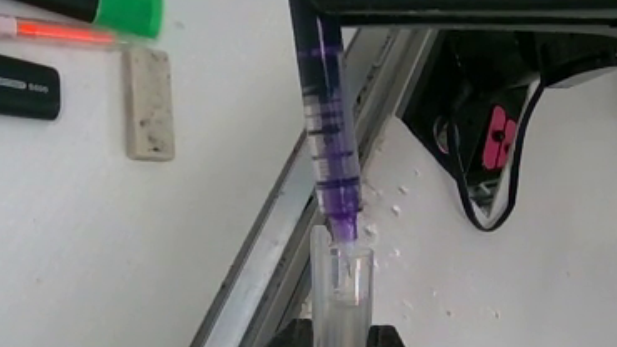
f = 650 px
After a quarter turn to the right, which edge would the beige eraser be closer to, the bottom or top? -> Top
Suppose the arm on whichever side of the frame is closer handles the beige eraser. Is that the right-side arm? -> No
